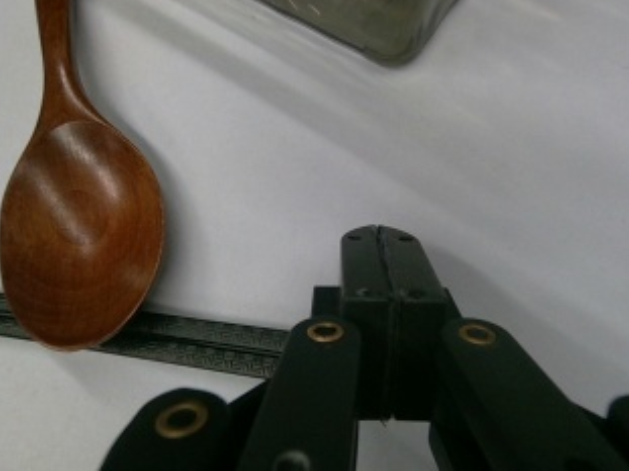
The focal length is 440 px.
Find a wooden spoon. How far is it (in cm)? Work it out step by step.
Pixel: (83, 219)
Opposite edges: (15, 167), (150, 167)
Apparent size = 150 - 15 = 135 px
Physical size ≈ 3.7 cm
Distance = focal length × physical size / apparent size = 440 × 3.7 / 135 = 12.1 cm
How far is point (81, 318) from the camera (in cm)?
10.4
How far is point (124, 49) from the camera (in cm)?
14.4
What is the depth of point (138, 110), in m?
0.136
